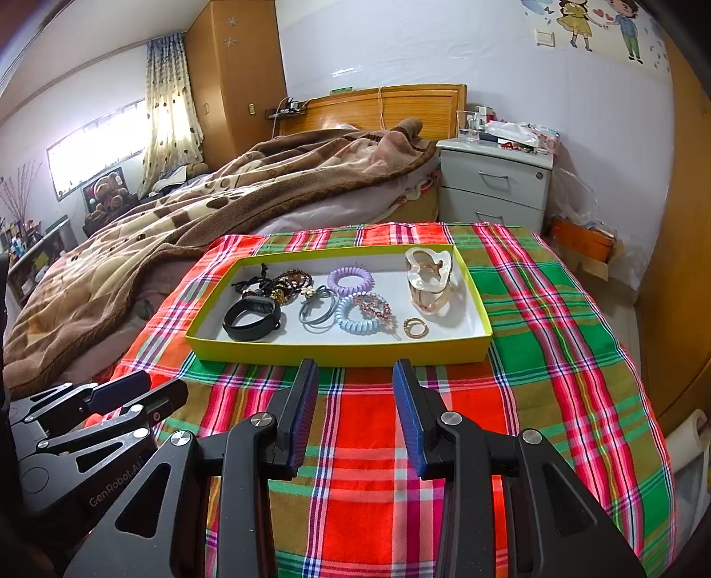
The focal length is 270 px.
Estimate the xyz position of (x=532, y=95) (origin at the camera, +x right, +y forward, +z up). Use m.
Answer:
(0.798, 0.763, 0.908)

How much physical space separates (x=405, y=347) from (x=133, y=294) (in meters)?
0.52

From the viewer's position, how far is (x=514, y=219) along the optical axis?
0.76m

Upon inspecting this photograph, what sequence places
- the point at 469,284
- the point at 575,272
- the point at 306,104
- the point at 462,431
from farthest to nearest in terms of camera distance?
the point at 306,104, the point at 575,272, the point at 469,284, the point at 462,431

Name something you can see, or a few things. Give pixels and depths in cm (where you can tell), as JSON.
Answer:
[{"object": "purple coil tie", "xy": [351, 279]}, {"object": "yellow-green tray", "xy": [338, 353], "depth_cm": 21.2}, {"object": "blue coil tie", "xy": [355, 325]}, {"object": "pink rhinestone clip", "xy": [373, 307], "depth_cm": 27.2}, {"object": "black wristband", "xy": [250, 318]}]

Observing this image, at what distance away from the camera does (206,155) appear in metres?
2.01

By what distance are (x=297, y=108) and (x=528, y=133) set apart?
1531 millimetres

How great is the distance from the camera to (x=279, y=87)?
1632 millimetres

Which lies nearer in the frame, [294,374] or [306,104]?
[294,374]

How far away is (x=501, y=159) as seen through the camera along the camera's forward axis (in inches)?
27.02

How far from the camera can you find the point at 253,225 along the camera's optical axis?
1.876 feet

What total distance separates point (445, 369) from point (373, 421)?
7.5 centimetres

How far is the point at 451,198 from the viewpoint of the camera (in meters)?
0.88

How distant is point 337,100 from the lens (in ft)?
4.52

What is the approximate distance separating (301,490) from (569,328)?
28.7cm

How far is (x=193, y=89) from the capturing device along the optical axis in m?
1.59

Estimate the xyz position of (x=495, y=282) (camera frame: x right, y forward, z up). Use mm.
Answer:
(168, 294, 19)

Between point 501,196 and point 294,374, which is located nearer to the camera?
point 294,374
